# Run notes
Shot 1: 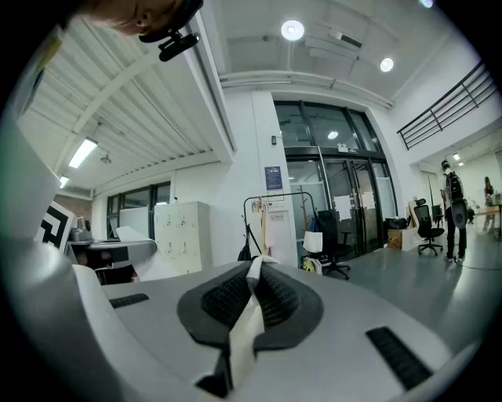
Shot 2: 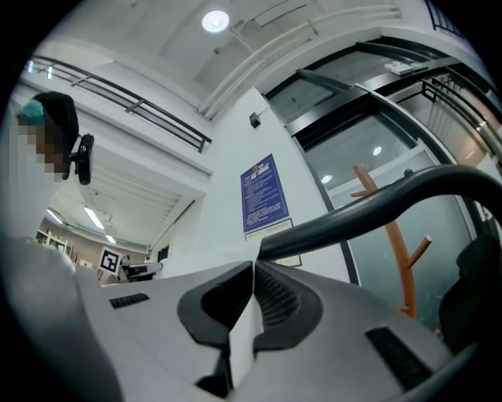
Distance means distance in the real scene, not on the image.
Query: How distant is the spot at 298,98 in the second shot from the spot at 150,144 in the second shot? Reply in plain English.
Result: distance from the spot at 150,144 in the second shot to the spot at 298,98 in the second shot is roughly 2.24 m
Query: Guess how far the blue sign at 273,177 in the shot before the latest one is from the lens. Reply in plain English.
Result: The camera is separated from the blue sign at 273,177 in the shot before the latest one by 2.20 m.
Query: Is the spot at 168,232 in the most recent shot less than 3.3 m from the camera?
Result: Yes
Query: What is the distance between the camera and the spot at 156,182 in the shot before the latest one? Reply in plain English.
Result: Along the camera's viewing axis, the spot at 156,182 in the shot before the latest one is 2.47 m out.
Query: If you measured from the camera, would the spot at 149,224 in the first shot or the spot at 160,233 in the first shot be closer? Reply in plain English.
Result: Of the two, the spot at 149,224 in the first shot and the spot at 160,233 in the first shot, the one nearest the camera is the spot at 160,233 in the first shot.
